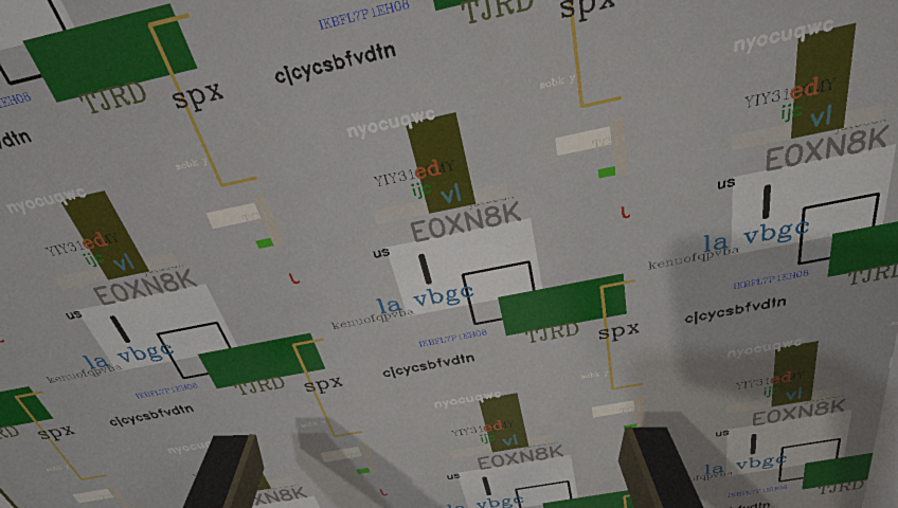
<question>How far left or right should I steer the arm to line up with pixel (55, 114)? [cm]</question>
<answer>Probably 6.4 cm to the left.</answer>
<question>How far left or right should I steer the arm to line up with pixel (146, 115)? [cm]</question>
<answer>Probably 4.9 cm to the left.</answer>
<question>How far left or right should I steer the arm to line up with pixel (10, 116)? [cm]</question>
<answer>Probably 7.2 cm to the left.</answer>
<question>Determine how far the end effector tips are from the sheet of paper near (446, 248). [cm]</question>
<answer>3.9 cm away.</answer>
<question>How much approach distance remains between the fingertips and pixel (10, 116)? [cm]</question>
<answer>Close to 1.7 cm.</answer>
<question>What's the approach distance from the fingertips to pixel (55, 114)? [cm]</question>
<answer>Estimated 1.7 cm.</answer>
